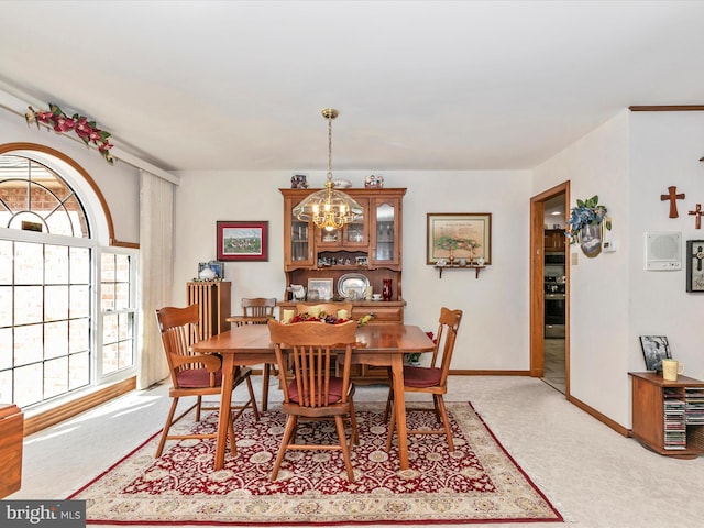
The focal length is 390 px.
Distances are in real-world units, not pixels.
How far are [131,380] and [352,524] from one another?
321 centimetres

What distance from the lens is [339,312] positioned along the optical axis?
2996mm

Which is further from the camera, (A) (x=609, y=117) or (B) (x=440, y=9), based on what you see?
(A) (x=609, y=117)

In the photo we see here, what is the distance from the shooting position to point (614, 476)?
2.37 metres

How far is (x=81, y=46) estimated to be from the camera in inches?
85.4

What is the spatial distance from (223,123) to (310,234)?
1.57 meters

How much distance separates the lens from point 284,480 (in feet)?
7.66

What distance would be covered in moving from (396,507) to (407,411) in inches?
46.5

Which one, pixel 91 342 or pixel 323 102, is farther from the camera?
pixel 91 342

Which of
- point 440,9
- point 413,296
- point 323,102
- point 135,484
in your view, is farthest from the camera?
point 413,296

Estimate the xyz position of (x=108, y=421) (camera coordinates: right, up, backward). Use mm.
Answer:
(-2025, -1312, -3273)

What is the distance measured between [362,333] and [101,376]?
270cm

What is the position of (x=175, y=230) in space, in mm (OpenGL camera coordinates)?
(-2191, 416, -4887)

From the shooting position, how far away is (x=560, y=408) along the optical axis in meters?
3.58

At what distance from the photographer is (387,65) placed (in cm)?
236

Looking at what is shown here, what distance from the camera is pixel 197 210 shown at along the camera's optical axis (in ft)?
16.0

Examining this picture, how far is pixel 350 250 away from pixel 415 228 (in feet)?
2.94

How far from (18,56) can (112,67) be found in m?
0.49

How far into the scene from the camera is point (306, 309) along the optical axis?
11.7 feet

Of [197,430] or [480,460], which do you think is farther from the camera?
[197,430]

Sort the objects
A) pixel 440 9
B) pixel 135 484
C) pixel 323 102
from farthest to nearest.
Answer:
pixel 323 102 > pixel 135 484 > pixel 440 9

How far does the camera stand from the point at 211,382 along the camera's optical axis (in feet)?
8.71

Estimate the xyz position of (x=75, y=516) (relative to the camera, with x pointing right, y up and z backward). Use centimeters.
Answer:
(-135, -123, -192)
